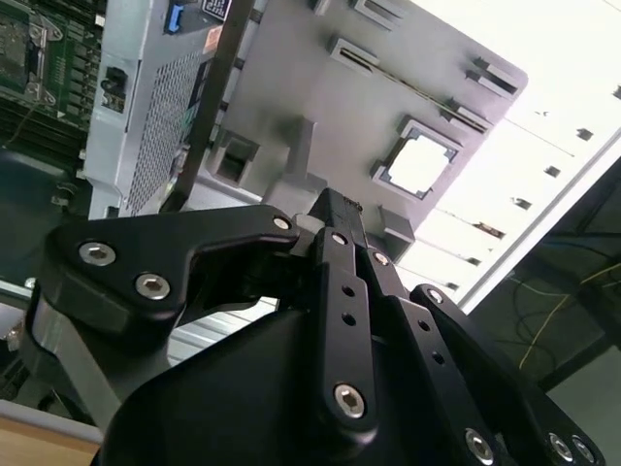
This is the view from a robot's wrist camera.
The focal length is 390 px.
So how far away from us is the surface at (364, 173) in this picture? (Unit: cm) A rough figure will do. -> 37 centimeters
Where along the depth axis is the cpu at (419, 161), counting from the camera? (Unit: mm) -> 342 millimeters
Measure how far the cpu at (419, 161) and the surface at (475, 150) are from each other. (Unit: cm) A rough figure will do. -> 6 centimeters
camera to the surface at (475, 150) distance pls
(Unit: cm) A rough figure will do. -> 35 centimeters
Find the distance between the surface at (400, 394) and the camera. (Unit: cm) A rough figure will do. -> 8 centimeters
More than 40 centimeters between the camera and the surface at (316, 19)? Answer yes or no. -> no
